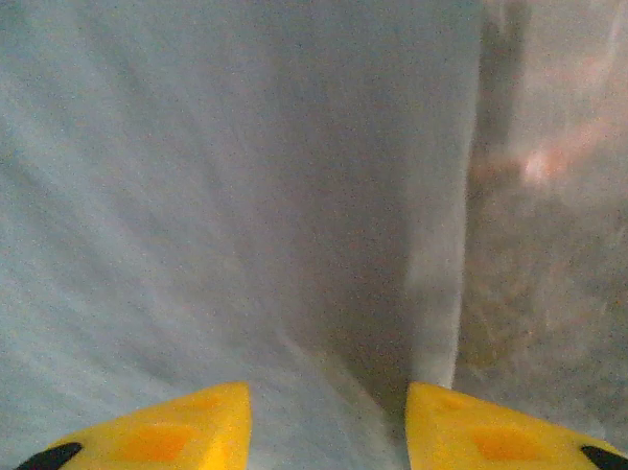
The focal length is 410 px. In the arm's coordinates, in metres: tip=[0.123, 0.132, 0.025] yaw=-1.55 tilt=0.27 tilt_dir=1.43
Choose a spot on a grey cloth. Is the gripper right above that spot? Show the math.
Grey cloth: pixel (227, 178)
Going straight down, the gripper lands at: (345, 359)
Error right in the picture ~ -0.029 m
Error up in the picture ~ 0.047 m
Picture right, in the arm's axes = (cos(yaw), sin(yaw)) = (cos(-1.55), sin(-1.55)) = (0.021, -1.000)
Picture up, in the arm's axes = (-sin(yaw), cos(yaw)) = (1.000, 0.021)
Move = error right * picture right + error up * picture up = -0.029 * (0.021, -1.000) + 0.047 * (1.000, 0.021) = (0.046, 0.030) m
Target = tip + move = (0.123, 0.132) + (0.046, 0.030) = (0.169, 0.162) m
Distance to move = sqrt(0.046**2 + 0.030**2) = 0.055 m
Lined up (within 0.02 m)? 0.055 >= 0.02, so no
